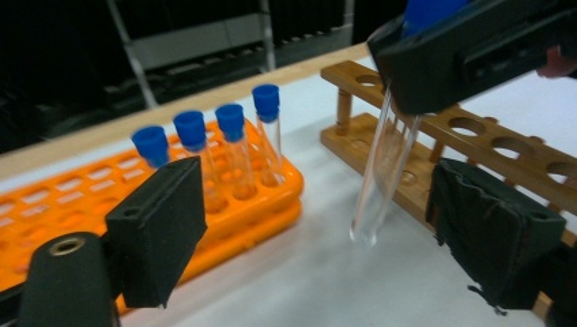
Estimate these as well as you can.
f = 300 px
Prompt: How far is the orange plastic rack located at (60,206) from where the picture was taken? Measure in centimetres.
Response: Approximately 21.2 centimetres.

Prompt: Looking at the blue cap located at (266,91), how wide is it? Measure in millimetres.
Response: Approximately 14 millimetres.

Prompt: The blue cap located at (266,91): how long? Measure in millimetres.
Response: Approximately 22 millimetres.

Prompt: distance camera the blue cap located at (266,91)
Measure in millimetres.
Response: Approximately 174 millimetres.

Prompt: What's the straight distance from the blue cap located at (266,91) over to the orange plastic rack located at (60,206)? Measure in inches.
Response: Approximately 6.8 inches.

